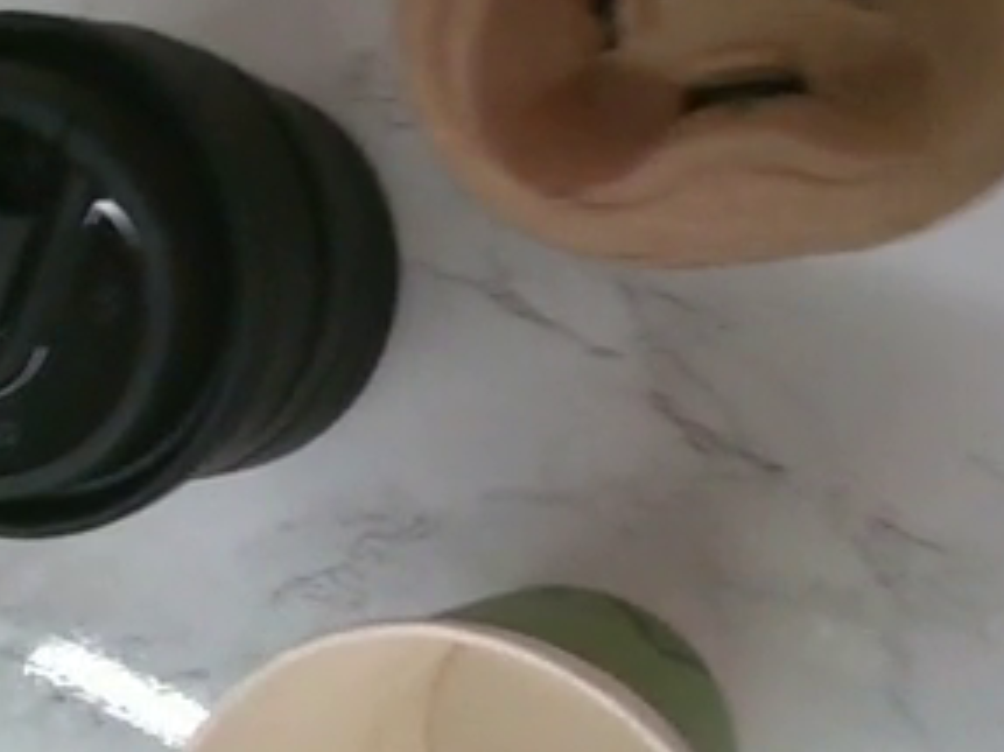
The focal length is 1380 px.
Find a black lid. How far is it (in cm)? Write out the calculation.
Location: (5, 236)
Endpoints: (5, 19), (5, 533)
Size in pixels = 533 - 19 = 514 px
Actual size ~ 8.6 cm
Distance = focal length * actual size / size in pixels = 1380 * 8.6 / 514 = 23.1 cm
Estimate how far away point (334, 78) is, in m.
0.306
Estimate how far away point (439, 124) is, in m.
0.224
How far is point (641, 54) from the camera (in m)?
0.255
